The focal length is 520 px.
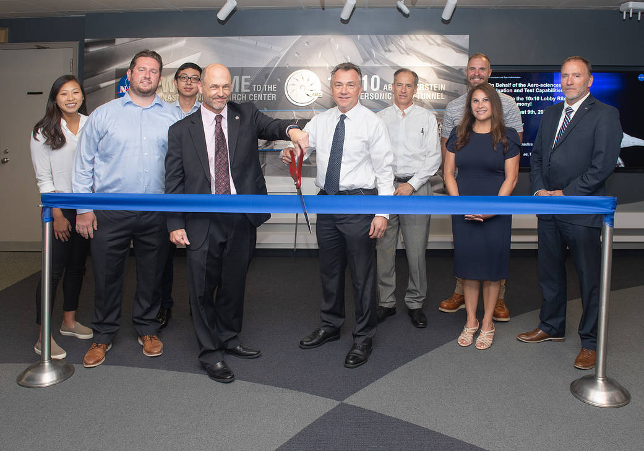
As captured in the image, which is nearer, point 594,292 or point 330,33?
point 594,292

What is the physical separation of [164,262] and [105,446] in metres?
1.23

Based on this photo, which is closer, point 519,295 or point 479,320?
point 479,320

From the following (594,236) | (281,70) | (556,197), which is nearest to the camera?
(556,197)

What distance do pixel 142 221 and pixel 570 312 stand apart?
10.4 feet

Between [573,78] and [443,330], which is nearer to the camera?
[573,78]

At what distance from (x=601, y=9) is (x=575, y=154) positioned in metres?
4.00

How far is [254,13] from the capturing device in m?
6.09

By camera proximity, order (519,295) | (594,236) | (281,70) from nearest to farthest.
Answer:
1. (594,236)
2. (519,295)
3. (281,70)

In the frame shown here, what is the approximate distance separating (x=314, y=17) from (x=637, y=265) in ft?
14.9

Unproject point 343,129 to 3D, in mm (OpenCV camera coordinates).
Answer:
(125, -553, 3008)

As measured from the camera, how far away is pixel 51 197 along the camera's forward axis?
2.67 meters

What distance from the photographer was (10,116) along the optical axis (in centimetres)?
654

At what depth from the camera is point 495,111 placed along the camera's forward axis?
317 centimetres

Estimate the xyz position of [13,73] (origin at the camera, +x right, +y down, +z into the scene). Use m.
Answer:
(-3.84, -1.90, 6.50)

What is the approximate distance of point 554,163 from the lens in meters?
3.10

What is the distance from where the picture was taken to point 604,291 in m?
2.49

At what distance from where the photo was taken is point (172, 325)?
3652 mm

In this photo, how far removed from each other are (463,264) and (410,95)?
1.34 m

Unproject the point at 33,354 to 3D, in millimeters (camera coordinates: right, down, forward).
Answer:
(-1707, 762, 3090)

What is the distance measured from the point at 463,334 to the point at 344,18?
3954 mm

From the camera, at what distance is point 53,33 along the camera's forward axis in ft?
21.2

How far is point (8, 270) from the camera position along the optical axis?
17.5ft
